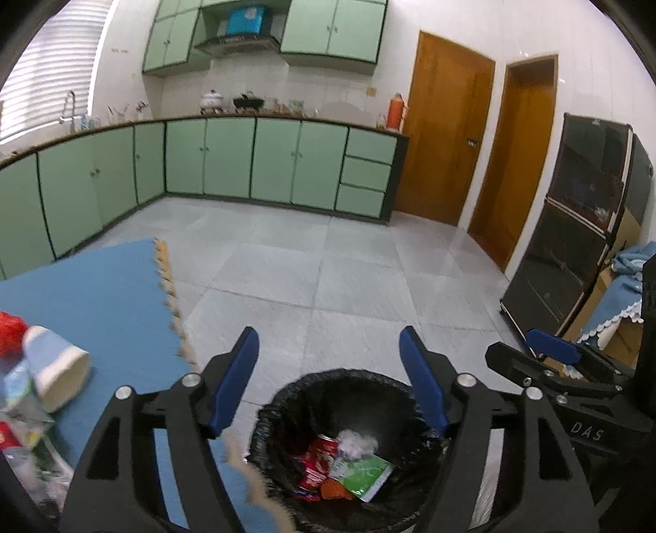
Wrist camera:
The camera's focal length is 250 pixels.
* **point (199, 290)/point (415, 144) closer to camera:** Point (199, 290)
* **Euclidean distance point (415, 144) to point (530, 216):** 1.33 m
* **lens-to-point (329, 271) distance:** 1.36 m
